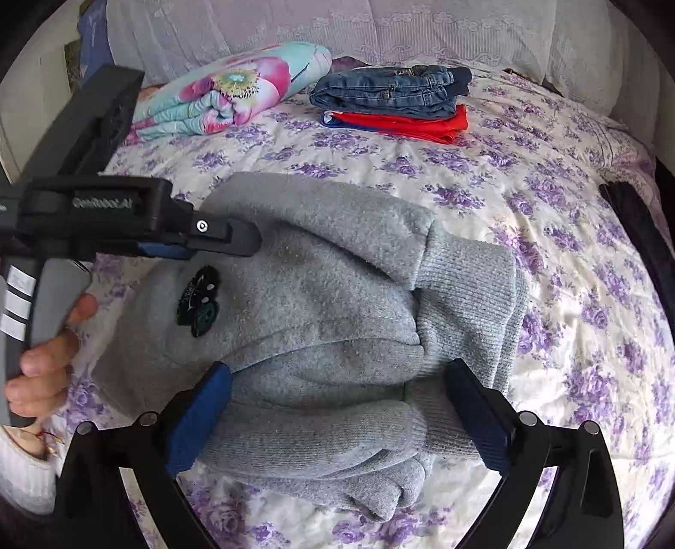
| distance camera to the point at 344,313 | 4.1 inches |
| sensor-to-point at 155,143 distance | 16.9 inches |
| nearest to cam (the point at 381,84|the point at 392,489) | The point at 392,489 |
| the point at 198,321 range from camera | 4.8 inches |
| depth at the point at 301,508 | 4.0 inches |
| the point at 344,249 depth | 4.7 inches |
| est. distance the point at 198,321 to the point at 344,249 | 3.2 inches |
